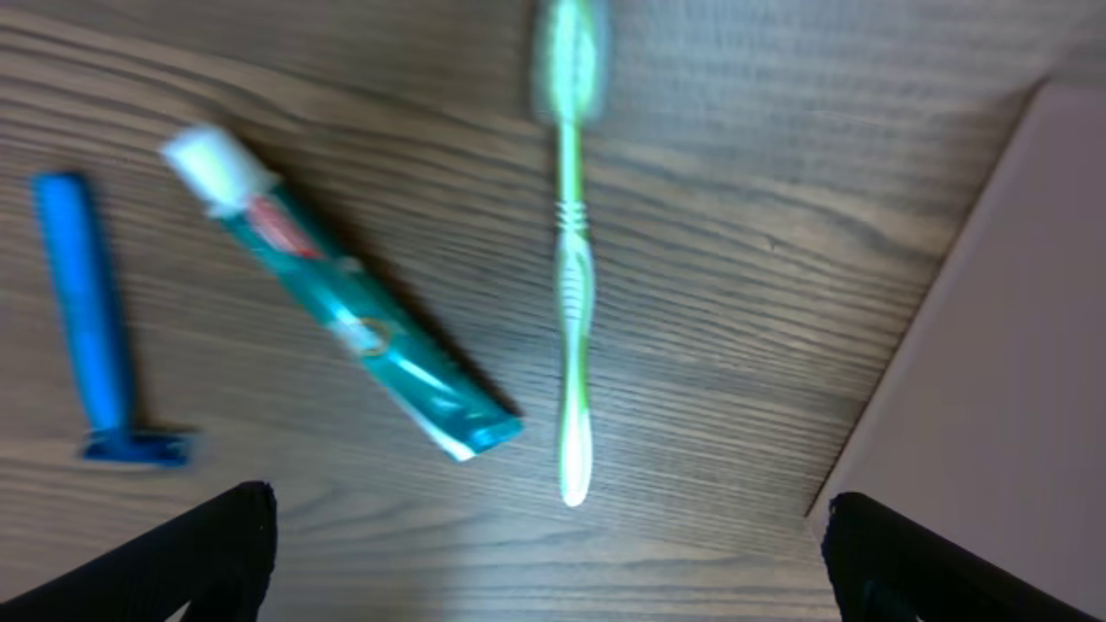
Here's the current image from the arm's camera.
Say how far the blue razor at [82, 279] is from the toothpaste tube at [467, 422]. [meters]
0.14 m or so.
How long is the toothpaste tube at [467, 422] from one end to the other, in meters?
Probably 0.15 m.
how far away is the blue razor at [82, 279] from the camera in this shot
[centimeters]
It's roughly 18 cm from the lens.
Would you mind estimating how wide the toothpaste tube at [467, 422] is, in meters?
0.02 m or so.
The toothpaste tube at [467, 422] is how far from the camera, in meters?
Depth: 0.21 m.
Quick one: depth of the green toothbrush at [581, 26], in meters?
Somewhere near 0.15 m.
